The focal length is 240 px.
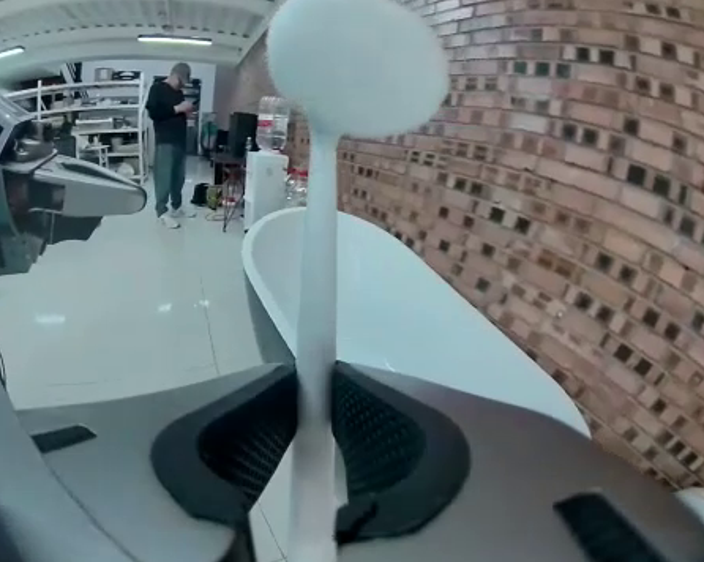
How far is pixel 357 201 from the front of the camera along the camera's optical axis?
129.3 cm

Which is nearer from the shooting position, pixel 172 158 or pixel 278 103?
pixel 278 103

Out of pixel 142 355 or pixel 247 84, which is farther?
pixel 247 84

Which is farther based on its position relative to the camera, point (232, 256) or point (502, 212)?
point (232, 256)

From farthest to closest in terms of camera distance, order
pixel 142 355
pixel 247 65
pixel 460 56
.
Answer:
pixel 247 65 > pixel 142 355 > pixel 460 56

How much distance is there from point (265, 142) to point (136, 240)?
148.3 centimetres

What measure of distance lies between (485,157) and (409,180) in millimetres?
348

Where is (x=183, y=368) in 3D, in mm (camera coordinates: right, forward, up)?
(-751, 921, -429)

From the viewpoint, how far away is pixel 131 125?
8.312 feet

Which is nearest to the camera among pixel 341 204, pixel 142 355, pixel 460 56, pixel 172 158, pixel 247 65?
pixel 460 56

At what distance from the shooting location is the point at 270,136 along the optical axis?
62.41 inches

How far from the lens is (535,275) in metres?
0.67

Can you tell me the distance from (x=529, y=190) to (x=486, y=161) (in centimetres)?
17.4

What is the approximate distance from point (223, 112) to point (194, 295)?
16.940 feet

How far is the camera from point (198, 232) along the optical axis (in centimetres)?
204.1

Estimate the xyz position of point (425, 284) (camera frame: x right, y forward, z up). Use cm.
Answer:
(29.2, 94.7, -1.9)

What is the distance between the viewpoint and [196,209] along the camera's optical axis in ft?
8.35

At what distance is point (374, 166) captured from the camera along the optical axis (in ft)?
3.70

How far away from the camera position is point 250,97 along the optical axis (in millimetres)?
2728

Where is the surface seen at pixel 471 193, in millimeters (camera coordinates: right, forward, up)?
(434, 785, 300)

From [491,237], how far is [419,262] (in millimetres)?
314

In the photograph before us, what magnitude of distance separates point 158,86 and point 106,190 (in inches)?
101.96

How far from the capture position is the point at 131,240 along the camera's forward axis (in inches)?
62.55
